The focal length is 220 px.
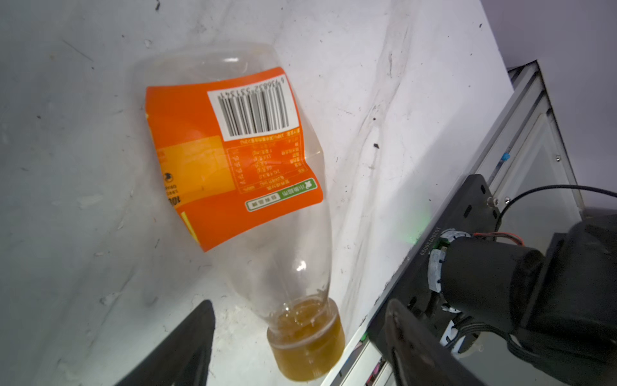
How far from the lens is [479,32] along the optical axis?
25.1cm

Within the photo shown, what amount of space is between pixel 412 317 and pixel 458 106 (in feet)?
0.774

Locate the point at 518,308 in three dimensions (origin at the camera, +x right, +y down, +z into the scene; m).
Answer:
(0.145, 0.074, 0.145)

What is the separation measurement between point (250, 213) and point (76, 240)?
85 mm

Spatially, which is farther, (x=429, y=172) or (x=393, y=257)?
(x=429, y=172)

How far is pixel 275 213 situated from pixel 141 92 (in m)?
0.094

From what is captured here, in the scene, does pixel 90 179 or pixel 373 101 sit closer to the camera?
pixel 90 179

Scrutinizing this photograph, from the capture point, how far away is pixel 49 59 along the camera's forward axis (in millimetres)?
101

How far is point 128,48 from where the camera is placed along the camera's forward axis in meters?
0.114

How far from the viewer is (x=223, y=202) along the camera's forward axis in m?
0.104

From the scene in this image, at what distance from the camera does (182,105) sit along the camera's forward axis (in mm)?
100

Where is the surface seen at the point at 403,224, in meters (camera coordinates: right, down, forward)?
(0.091, 0.029, 0.196)

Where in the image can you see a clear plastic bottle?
(240, 157)

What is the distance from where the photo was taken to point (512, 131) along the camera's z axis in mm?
282

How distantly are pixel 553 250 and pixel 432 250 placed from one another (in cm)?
7.4

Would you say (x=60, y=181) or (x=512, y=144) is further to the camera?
(x=512, y=144)

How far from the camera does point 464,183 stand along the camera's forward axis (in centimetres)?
23.2

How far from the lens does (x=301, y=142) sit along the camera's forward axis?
0.119 meters
